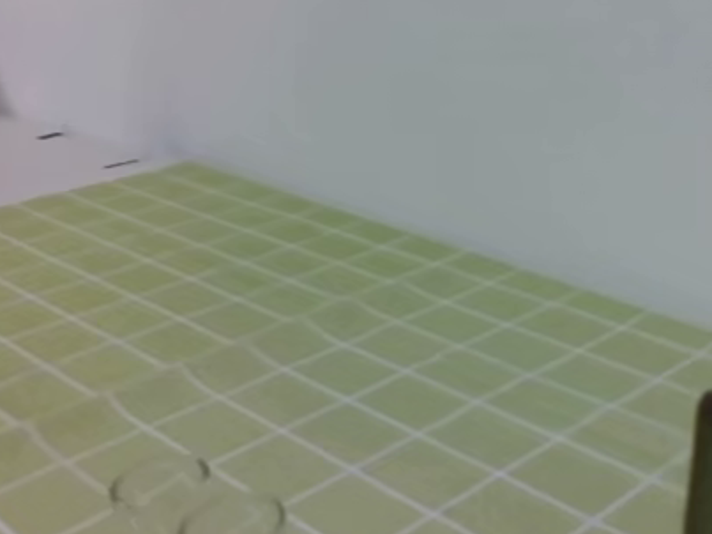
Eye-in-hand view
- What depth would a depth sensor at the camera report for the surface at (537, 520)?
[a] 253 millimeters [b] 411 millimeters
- [b] 411 millimeters
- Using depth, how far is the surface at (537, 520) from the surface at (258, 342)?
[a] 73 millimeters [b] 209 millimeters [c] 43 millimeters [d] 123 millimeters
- [b] 209 millimeters
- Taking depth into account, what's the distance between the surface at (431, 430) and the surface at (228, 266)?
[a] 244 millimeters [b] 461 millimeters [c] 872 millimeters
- [a] 244 millimeters
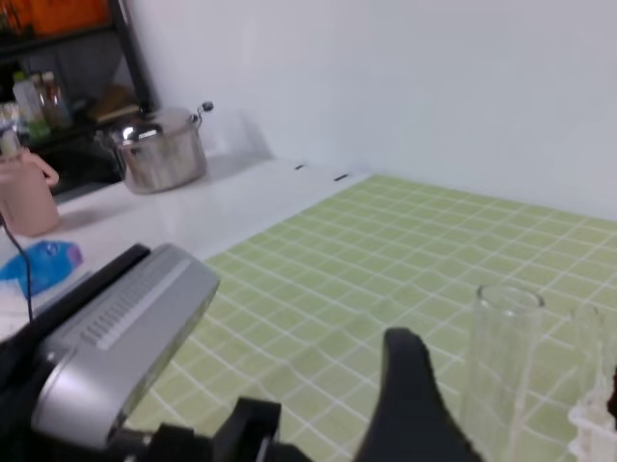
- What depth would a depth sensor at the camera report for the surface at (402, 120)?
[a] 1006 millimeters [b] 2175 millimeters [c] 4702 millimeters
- [a] 1006 millimeters
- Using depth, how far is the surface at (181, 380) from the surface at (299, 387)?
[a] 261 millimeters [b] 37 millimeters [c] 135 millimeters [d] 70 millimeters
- [c] 135 millimeters
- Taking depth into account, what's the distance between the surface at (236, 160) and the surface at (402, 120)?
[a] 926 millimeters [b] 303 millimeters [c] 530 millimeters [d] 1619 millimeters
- [c] 530 millimeters
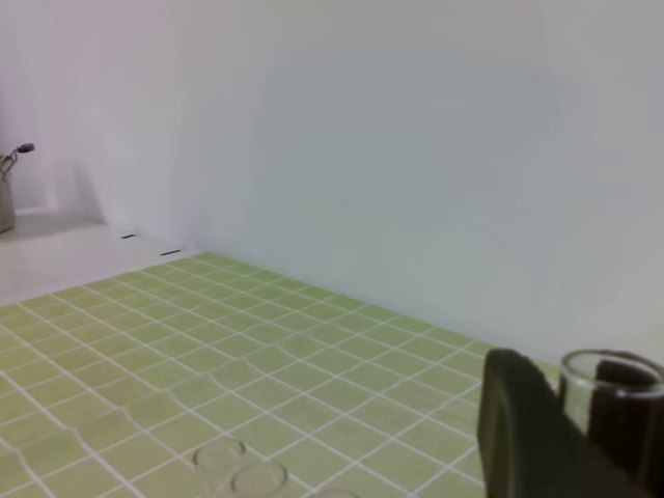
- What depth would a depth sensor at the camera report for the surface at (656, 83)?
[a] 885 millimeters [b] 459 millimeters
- [b] 459 millimeters
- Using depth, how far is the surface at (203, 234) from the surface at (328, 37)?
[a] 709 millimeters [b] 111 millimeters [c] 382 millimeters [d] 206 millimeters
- [c] 382 millimeters
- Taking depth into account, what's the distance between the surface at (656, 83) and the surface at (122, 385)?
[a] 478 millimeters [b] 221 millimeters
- [a] 478 millimeters
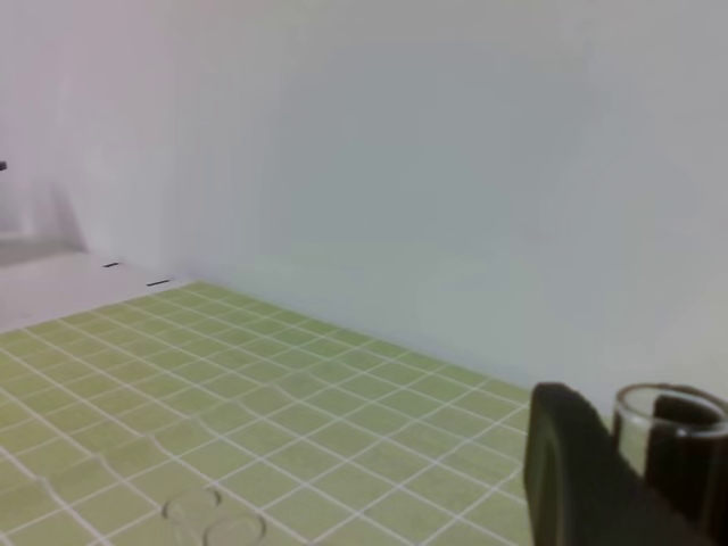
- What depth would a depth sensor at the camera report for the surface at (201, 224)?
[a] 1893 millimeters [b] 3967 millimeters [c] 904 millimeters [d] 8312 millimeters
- [c] 904 millimeters
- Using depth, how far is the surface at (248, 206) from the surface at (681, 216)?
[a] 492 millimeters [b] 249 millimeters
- [a] 492 millimeters
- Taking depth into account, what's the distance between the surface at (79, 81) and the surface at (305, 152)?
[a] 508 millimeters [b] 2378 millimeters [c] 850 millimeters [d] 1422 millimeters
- [a] 508 millimeters
